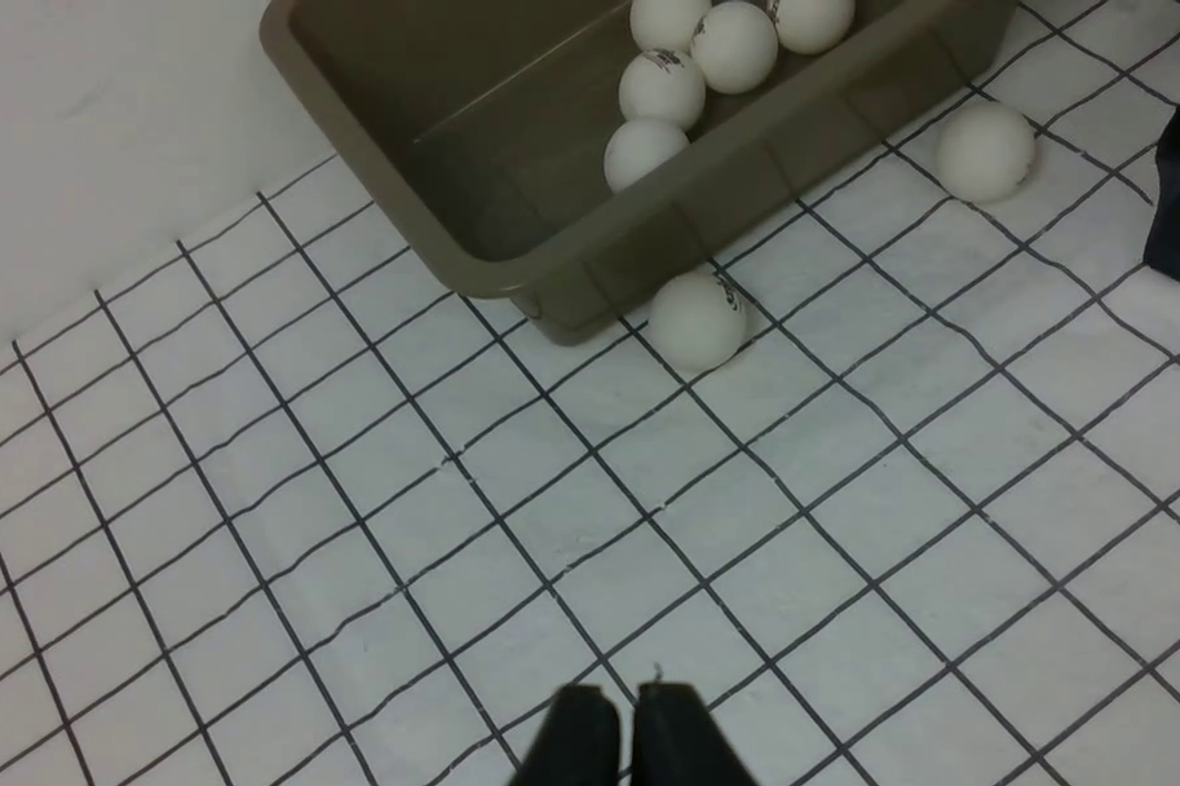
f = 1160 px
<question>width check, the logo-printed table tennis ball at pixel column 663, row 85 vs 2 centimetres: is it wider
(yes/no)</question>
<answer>yes</answer>
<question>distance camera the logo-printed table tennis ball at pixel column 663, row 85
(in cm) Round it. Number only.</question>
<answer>51</answer>
